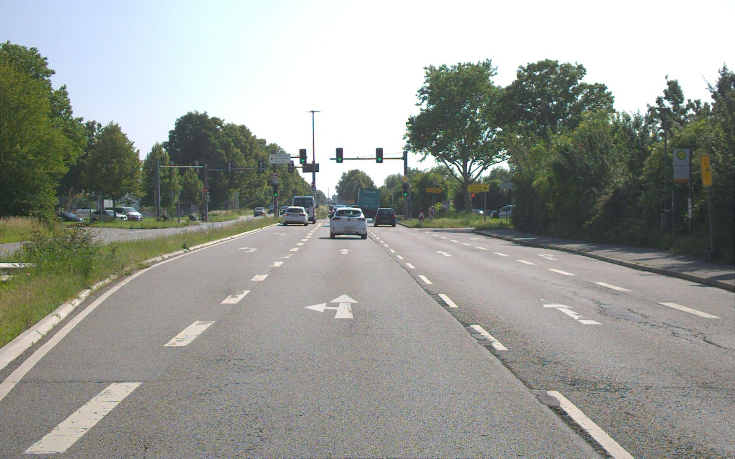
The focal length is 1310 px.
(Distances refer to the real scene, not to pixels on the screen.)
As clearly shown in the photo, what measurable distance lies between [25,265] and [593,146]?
42872 millimetres

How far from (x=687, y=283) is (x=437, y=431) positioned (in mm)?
18836

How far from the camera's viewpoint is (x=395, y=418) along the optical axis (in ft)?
32.2

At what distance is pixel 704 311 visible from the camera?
2021 centimetres

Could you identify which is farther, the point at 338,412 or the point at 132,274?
the point at 132,274

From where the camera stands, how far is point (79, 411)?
10216mm

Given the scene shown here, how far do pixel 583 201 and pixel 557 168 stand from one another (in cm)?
392

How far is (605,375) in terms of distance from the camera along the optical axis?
40.7ft

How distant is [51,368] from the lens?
12.6m

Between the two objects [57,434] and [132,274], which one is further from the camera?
[132,274]

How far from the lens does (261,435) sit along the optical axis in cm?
913

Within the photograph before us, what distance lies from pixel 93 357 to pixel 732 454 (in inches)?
284

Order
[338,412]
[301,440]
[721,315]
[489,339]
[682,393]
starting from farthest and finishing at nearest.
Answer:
[721,315], [489,339], [682,393], [338,412], [301,440]

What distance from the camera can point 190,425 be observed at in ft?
31.2

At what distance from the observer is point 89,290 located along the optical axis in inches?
798

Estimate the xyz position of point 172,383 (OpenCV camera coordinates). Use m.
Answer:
(-1.70, 1.39, 11.61)

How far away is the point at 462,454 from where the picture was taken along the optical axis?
8.38 metres

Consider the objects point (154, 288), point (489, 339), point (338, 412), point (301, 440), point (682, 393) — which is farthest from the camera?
point (154, 288)

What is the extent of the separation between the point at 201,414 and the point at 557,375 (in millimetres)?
3807

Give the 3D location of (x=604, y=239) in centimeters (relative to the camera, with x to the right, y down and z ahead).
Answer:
(910, 54, 4985)

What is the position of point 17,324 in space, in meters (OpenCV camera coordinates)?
(-3.99, 1.14, 15.05)

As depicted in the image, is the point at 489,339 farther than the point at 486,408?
Yes

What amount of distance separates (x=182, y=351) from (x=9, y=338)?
6.57 feet
